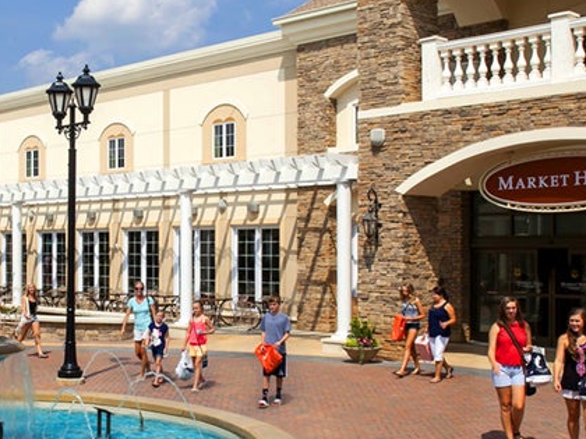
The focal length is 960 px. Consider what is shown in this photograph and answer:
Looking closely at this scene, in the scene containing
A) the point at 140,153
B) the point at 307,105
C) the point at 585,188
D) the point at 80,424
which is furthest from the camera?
the point at 140,153

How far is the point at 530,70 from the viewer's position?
18.2 meters

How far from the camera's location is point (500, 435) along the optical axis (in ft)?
41.8

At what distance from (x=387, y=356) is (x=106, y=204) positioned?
47.8ft

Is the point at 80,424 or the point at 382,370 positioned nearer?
the point at 80,424

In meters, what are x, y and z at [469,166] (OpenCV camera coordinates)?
(3.33, -1.04, 19.01)

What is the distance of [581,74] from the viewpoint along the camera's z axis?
17122 mm

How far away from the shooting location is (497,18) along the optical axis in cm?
2174

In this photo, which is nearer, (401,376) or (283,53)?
(401,376)

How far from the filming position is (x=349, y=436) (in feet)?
41.1

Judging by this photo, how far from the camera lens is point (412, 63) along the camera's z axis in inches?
786

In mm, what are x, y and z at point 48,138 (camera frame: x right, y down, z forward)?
(-9188, -3010, 35182)

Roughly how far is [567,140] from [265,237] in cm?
1133

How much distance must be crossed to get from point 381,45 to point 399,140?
6.66 feet

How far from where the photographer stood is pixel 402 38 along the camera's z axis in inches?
773

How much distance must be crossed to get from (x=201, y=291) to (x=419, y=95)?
10748 mm

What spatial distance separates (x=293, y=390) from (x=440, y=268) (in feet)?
20.2

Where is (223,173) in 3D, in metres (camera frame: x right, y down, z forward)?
(-1.79, -1.19, 24.83)

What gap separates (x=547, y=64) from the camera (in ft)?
59.1

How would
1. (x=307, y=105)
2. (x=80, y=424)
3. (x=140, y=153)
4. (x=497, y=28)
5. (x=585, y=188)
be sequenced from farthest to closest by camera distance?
1. (x=140, y=153)
2. (x=307, y=105)
3. (x=497, y=28)
4. (x=585, y=188)
5. (x=80, y=424)

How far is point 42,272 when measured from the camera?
3419 centimetres

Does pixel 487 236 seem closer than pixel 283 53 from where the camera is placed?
Yes

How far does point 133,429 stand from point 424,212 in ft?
31.0
